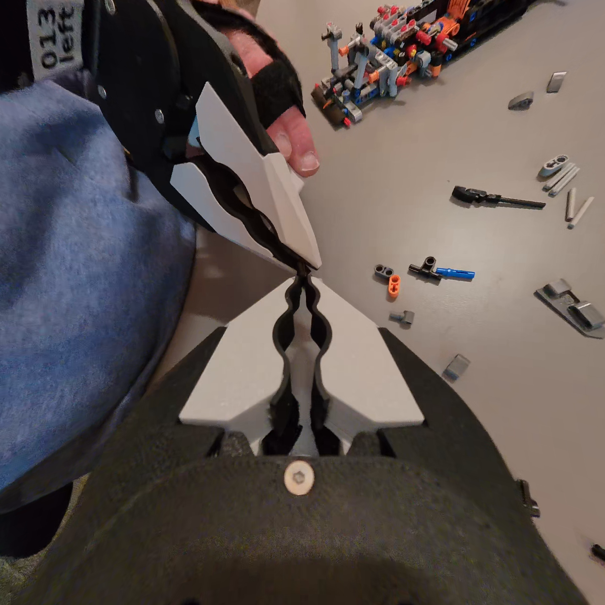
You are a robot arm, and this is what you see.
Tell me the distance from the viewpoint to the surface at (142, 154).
0.152 metres
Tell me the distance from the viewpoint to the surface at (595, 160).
0.178 metres
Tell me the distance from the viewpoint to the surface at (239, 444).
0.058 metres
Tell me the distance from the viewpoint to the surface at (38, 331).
0.173 metres
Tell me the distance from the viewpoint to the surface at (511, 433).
0.145 metres
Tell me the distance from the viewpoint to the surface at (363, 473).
0.050 metres
